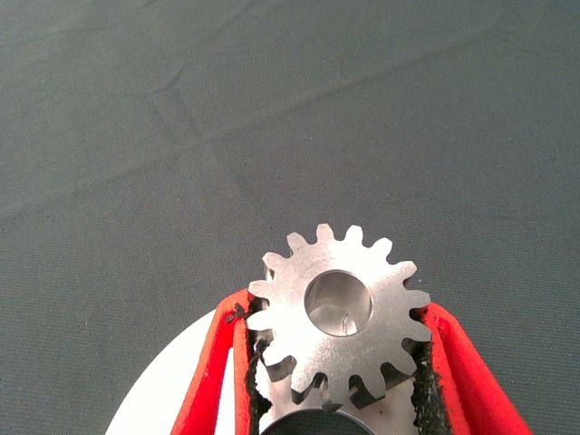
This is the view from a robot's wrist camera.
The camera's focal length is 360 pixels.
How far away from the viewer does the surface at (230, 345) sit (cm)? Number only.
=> 8.0
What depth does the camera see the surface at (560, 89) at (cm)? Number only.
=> 20.9
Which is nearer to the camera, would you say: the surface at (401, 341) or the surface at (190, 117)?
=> surface at (401, 341)
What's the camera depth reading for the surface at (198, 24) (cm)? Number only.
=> 24.2
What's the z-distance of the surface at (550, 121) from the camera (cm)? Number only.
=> 19.6
